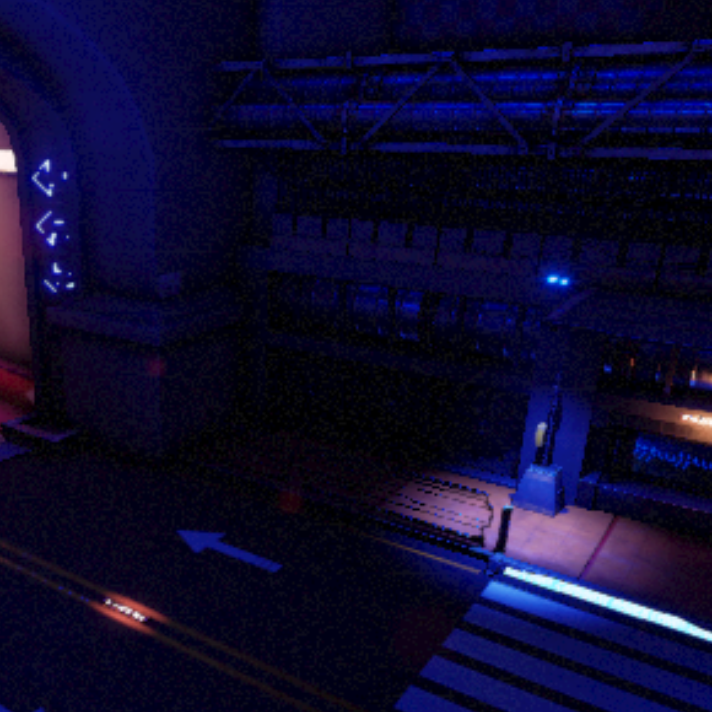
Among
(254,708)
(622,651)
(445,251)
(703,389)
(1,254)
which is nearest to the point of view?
(254,708)

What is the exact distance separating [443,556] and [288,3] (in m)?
15.6

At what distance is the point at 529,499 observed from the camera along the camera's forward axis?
68.0 feet

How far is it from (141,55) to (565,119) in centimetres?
991

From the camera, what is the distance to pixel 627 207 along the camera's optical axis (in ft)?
69.7

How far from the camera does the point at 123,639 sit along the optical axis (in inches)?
558

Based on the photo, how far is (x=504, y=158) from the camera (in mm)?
22412

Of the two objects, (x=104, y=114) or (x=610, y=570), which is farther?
(x=104, y=114)

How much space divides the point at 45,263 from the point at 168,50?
23.8ft

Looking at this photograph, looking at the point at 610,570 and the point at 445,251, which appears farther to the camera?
the point at 445,251

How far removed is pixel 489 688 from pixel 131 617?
22.6 feet

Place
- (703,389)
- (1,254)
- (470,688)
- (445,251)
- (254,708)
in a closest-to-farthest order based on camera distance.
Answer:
(254,708)
(470,688)
(703,389)
(445,251)
(1,254)

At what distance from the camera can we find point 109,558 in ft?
55.4

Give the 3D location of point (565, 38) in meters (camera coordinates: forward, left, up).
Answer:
(22.36, -5.07, 8.03)

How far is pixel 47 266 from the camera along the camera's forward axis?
74.8ft

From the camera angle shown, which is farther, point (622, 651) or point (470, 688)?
point (622, 651)

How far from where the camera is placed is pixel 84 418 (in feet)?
75.5

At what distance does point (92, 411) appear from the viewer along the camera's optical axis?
897 inches

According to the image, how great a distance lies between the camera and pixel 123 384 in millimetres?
21899

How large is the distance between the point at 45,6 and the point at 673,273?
14894mm

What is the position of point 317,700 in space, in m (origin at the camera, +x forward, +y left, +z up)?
(13.22, 0.71, -6.00)

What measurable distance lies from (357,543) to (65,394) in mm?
11002

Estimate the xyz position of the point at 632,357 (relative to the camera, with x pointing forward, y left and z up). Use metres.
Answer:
(20.04, -6.22, -0.15)
